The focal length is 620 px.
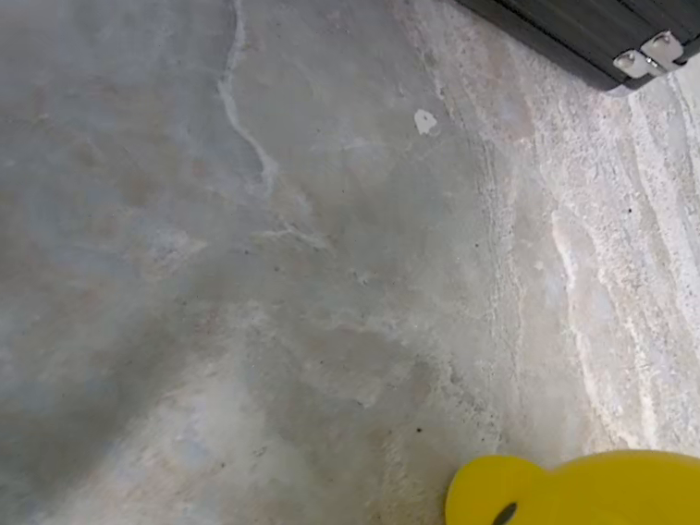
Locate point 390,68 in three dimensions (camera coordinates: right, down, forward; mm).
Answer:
(15, -56, 202)

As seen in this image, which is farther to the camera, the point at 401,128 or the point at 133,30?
the point at 401,128

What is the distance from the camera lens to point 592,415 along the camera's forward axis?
8.14 inches

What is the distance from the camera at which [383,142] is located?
0.19m

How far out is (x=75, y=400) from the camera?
0.14 metres

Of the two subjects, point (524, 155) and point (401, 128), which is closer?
point (401, 128)

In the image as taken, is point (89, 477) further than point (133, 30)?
No

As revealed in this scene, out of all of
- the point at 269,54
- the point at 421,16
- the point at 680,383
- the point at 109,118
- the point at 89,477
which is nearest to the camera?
the point at 89,477

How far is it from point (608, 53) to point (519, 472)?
0.483 feet

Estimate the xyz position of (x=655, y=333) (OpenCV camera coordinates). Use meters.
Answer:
(0.125, 0.027, 0.233)

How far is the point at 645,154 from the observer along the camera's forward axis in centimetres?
25.6

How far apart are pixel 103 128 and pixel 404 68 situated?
8.9 centimetres

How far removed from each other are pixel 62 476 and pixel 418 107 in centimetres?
13.4

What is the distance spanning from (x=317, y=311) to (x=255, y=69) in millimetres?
63

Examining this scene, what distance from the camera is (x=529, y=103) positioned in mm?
228

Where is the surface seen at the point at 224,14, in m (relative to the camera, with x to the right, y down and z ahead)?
(-0.030, -0.060, 0.181)

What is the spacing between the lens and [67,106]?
0.16m

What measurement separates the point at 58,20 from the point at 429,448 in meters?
0.13

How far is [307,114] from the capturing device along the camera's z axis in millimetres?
185

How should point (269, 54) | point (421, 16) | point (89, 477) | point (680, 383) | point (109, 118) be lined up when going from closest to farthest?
point (89, 477) < point (109, 118) < point (269, 54) < point (421, 16) < point (680, 383)

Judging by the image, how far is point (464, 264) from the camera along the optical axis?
0.20 meters

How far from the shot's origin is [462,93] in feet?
0.70

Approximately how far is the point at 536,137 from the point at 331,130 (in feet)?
0.27
